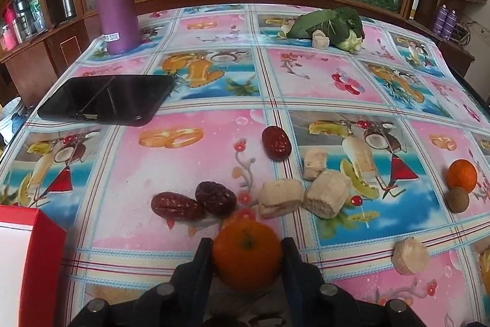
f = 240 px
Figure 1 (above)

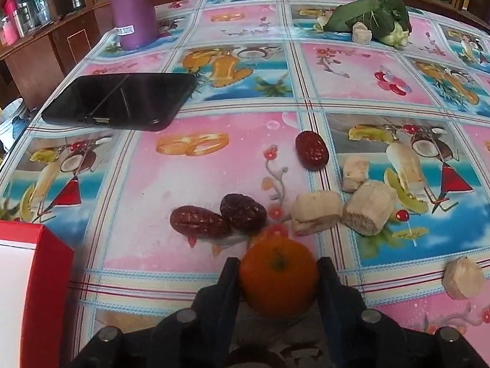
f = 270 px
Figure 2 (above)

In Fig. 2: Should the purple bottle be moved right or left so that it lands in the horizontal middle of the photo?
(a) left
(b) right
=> b
